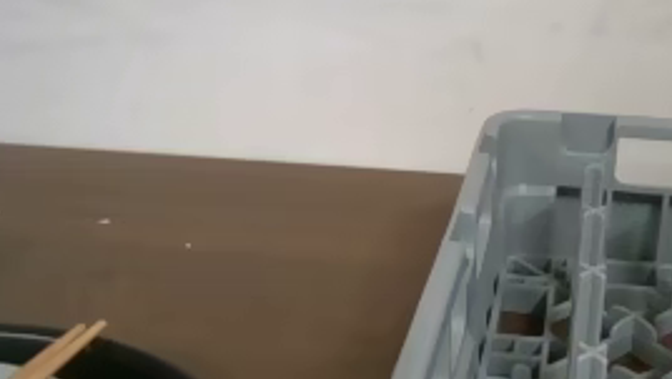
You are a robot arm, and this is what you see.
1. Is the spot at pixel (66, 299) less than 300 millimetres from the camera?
Nope.
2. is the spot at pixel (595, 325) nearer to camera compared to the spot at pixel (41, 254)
Yep.
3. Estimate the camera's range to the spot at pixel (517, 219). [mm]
Around 461 millimetres.
